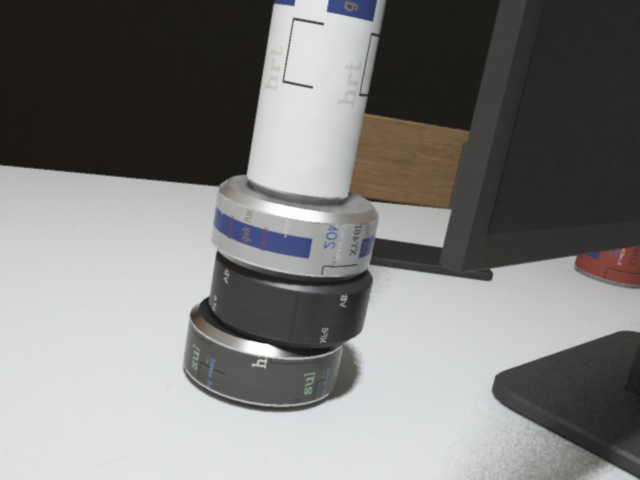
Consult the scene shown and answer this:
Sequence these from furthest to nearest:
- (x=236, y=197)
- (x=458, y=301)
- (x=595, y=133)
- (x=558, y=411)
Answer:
1. (x=458, y=301)
2. (x=558, y=411)
3. (x=236, y=197)
4. (x=595, y=133)

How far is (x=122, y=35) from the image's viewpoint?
10.760 ft

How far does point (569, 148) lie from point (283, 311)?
168 mm

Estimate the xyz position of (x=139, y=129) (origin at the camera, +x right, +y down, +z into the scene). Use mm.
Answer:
(-839, -514, 3409)

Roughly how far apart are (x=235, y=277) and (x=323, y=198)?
5.8 cm

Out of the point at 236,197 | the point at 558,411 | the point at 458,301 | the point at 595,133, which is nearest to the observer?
the point at 595,133

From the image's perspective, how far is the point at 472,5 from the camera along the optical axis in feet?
11.51

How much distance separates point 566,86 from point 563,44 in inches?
0.55

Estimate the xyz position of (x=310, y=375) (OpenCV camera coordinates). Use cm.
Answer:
(-0.5, 6.9, 37.1)

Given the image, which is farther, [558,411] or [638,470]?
[558,411]

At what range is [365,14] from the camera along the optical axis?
13.28 inches

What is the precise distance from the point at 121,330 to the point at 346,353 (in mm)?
137

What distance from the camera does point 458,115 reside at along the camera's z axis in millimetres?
3652

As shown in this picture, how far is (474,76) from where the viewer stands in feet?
11.84

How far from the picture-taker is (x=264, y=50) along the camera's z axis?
340.3cm

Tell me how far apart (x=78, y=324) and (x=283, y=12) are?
0.22 m

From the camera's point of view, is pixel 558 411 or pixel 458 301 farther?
pixel 458 301

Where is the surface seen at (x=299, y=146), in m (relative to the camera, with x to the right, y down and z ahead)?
(-0.010, -0.044, 0.347)

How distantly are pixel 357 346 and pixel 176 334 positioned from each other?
11.6 cm

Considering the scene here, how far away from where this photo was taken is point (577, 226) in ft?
0.84

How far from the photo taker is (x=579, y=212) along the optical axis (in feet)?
0.83

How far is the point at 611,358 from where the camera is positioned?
0.51 m

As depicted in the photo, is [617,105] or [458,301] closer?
[617,105]
